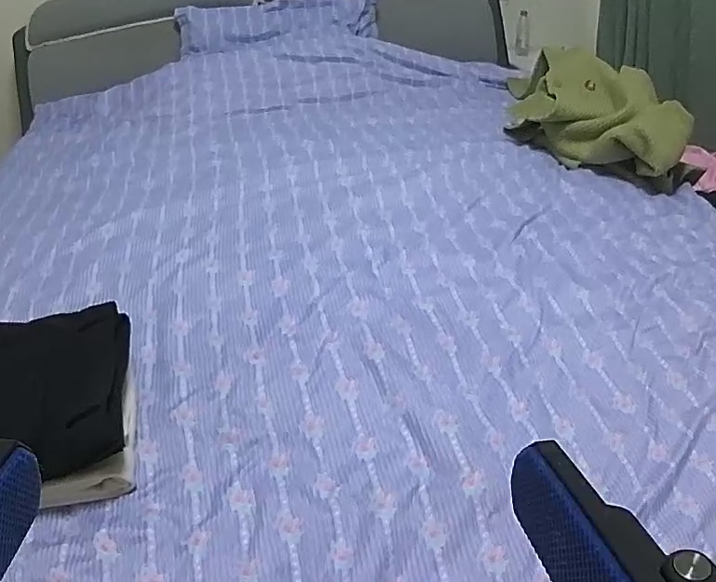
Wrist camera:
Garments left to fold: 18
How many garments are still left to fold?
There are 18 garments left to fold.
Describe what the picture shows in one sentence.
A gripper faces a bed with a purple-blue striped, flowered cover, with folded cloth items at the left and a rumpled green cloth at the far right.
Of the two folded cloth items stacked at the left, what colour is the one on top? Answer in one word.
Black
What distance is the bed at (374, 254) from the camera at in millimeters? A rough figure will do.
Measured from the camera, the bed at (374, 254) is 921 mm away.
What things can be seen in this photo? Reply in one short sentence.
There is a bed with a patterned cover, a pillow, some folded cloth items, a crumpled green cloth, a small bottle, a curtain and two gripper fingers.
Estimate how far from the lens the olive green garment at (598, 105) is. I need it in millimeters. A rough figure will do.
From the lens, the olive green garment at (598, 105) is about 1227 mm away.
